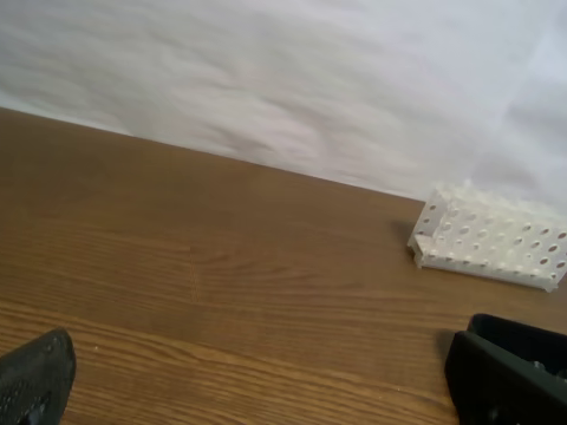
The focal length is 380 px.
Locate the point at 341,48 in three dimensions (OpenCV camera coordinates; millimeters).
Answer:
(81, -230, 545)

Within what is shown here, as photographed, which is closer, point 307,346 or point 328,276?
point 307,346

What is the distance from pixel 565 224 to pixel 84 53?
0.69 m

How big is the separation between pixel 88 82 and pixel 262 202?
1.144ft

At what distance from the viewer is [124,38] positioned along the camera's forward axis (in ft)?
1.82

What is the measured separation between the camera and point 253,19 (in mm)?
532

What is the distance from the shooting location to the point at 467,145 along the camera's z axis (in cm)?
60.9

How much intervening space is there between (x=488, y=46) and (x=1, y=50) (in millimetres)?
728

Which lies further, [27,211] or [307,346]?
[27,211]

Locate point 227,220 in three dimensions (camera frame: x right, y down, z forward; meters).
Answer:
(-0.070, 0.010, 0.471)

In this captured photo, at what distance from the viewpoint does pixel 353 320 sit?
368mm

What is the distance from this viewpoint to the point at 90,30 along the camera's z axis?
1.806 feet

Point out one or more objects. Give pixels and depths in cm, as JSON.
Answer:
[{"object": "plain white backdrop", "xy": [243, 83], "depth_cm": 57.7}]

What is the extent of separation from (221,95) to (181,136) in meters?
0.10

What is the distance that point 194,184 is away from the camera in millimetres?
528

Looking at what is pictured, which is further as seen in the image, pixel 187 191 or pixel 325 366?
pixel 187 191

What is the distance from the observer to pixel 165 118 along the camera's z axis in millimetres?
610

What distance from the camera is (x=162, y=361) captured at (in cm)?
28.0
